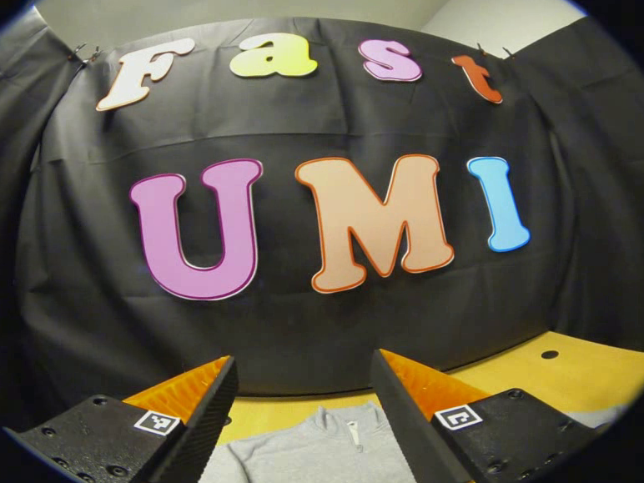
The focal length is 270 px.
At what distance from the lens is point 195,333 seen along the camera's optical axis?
51.2 centimetres

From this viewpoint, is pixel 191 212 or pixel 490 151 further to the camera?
pixel 490 151

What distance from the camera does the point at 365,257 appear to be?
555 mm

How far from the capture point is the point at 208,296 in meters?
0.509

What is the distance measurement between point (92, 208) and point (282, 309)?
0.535 metres

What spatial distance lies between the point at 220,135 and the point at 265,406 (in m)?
0.722

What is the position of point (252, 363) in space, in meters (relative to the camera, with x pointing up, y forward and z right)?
(-0.313, 0.530, -0.151)

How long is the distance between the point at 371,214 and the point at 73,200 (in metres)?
0.726

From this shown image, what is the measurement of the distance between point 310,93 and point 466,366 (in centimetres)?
88.6

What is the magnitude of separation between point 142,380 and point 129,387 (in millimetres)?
50

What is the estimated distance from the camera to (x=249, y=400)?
0.537 m

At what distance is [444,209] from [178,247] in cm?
60.3

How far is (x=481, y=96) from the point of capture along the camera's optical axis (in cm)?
63.3

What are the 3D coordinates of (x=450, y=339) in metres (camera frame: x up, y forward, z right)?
(-0.272, 0.565, 0.322)

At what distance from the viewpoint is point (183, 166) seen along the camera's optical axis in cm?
50.8

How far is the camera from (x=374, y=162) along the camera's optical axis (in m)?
0.565

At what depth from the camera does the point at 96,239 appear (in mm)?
465

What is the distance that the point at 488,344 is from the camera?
580mm

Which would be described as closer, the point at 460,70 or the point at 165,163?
the point at 165,163

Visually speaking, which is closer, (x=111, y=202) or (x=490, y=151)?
(x=111, y=202)

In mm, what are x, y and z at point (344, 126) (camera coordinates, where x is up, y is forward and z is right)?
(300, 562, 57)
